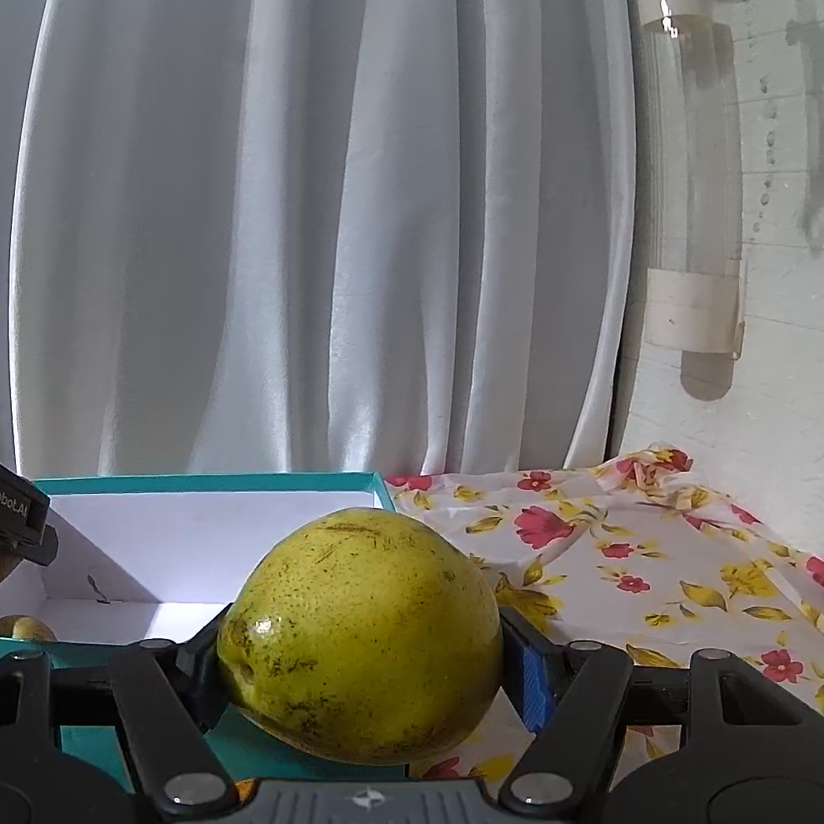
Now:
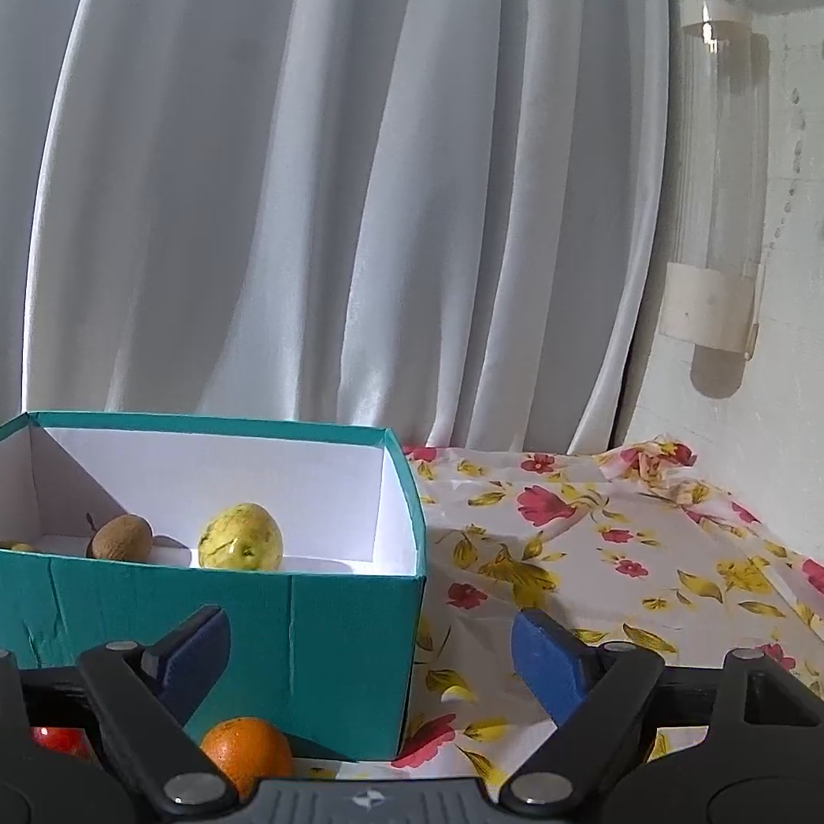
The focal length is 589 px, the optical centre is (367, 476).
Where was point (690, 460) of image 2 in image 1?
[686, 465]
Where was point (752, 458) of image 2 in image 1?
[749, 458]
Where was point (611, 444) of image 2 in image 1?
[608, 452]
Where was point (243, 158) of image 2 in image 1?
[212, 202]
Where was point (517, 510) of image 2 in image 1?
[516, 533]
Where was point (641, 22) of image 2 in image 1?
[602, 22]
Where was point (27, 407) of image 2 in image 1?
[20, 471]
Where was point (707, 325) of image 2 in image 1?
[692, 330]
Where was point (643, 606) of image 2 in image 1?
[646, 624]
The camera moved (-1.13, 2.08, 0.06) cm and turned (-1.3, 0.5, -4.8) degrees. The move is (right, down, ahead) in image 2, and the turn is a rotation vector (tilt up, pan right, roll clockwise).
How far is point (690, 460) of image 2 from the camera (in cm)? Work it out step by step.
In image 1: (686, 465)
Lens distortion: too large to triangulate
Depth ≈ 60.6 cm
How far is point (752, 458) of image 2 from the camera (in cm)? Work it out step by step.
In image 1: (749, 458)
Lens distortion: too large to triangulate
Depth ≈ 52.8 cm
